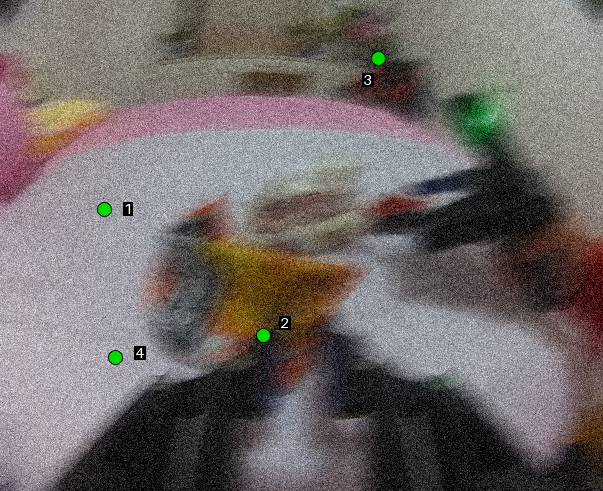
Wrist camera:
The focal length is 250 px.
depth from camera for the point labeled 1 25.5 cm.
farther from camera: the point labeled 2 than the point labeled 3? No.
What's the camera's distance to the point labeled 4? 12.5 cm.
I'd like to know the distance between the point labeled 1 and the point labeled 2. 30.8 cm.
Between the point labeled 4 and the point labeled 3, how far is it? 263.9 cm.
